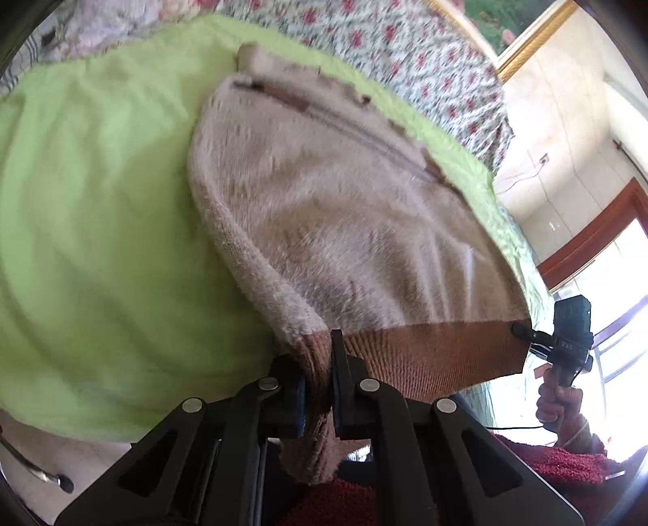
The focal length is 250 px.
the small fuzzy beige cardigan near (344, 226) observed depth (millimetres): 192
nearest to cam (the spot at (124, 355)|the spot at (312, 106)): spot at (124, 355)
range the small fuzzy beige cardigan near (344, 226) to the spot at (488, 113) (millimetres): 1078
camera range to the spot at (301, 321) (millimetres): 103
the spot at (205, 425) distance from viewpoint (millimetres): 60
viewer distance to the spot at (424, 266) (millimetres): 218
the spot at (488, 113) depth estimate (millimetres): 718
